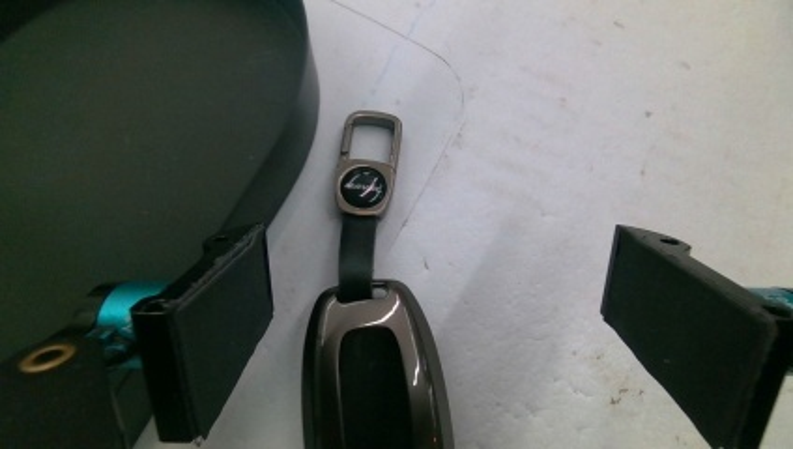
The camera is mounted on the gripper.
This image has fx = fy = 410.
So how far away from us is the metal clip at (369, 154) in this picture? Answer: 6.0 in
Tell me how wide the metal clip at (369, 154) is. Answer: 0.8 in
